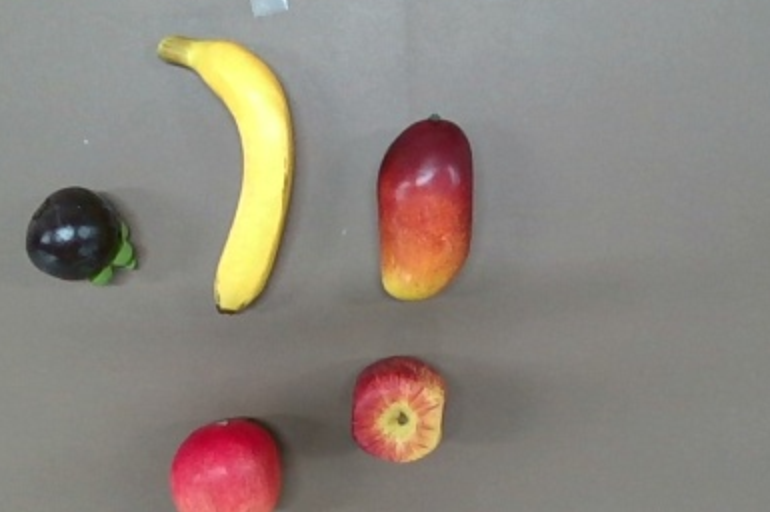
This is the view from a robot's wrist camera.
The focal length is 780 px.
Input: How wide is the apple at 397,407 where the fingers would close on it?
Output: 6.0 centimetres.
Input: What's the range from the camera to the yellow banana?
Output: 50.2 centimetres.
